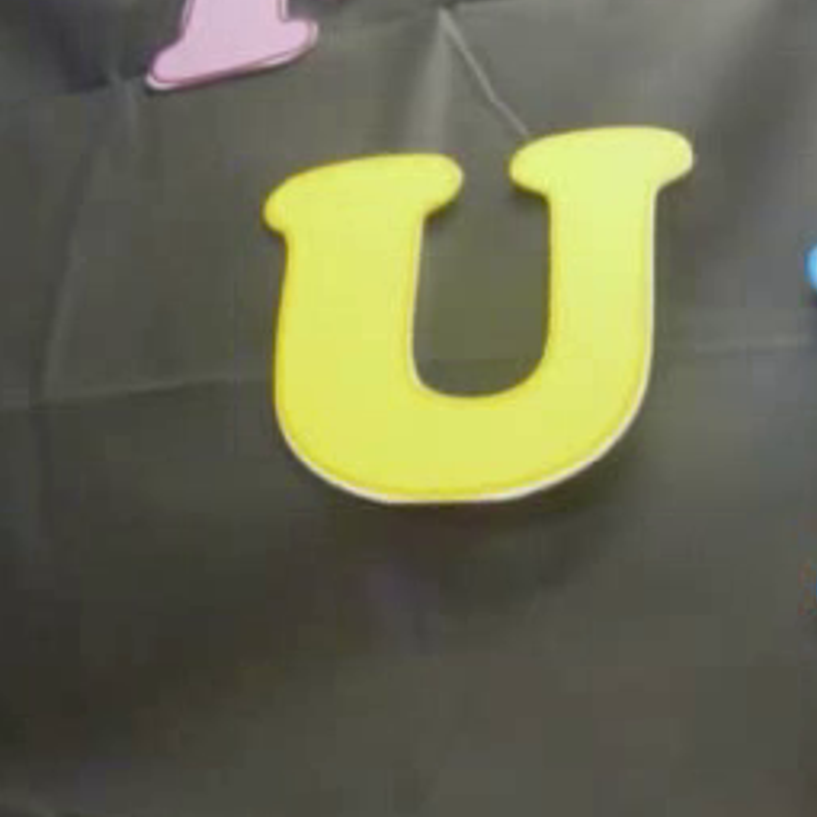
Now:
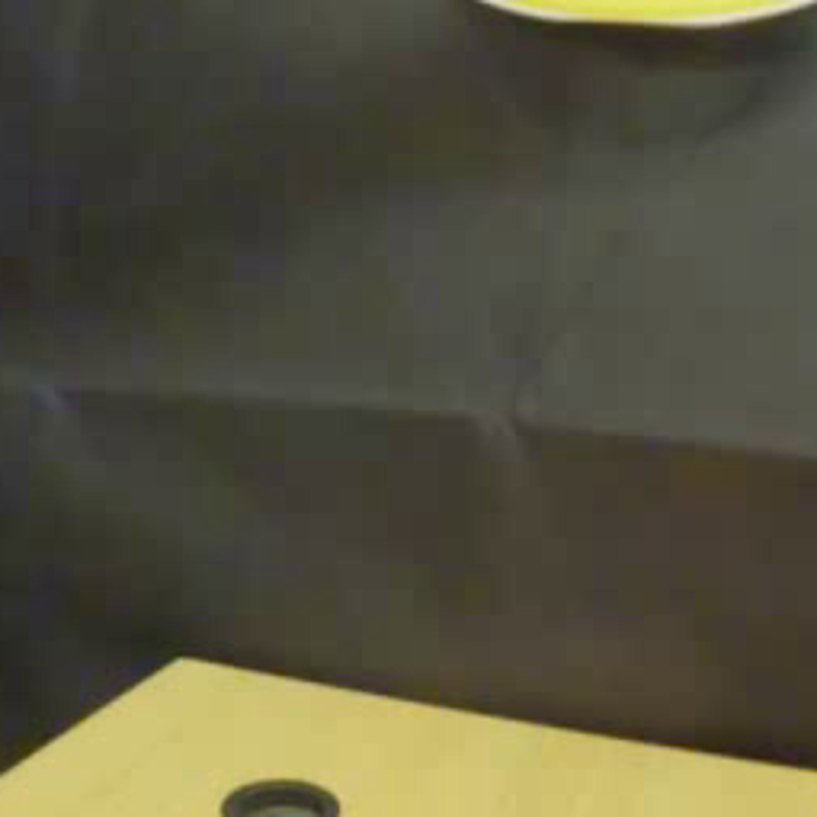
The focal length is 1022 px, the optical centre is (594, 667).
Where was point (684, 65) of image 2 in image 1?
[507, 528]
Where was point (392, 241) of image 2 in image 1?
[298, 705]
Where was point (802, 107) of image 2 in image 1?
[609, 549]
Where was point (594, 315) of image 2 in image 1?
[456, 762]
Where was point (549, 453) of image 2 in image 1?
out of view
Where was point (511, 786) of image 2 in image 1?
out of view
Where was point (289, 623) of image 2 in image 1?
out of view
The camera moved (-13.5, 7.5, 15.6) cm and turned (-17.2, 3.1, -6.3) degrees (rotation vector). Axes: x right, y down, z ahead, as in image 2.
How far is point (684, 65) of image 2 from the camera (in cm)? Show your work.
Match in image 1: (507, 528)
Lens distortion: too large to triangulate
Estimated depth ≈ 50.6 cm
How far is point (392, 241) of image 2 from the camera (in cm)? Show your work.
Match in image 1: (298, 705)
Lens distortion: too large to triangulate
Estimated depth ≈ 56.4 cm
